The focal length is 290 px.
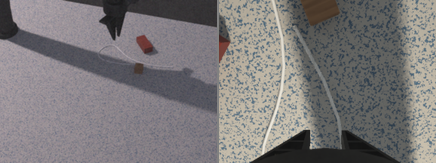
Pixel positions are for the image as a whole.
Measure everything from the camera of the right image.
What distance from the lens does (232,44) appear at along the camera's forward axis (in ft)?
0.853

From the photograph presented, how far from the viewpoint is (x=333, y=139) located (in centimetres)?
27.6

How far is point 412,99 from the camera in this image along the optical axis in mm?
270

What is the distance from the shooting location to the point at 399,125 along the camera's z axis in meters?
0.274

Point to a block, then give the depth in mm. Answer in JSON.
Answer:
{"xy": [319, 3], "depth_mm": 231}

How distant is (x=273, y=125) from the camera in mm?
273

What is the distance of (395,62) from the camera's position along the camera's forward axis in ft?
0.867

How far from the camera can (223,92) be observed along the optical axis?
26.7 centimetres

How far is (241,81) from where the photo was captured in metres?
0.266
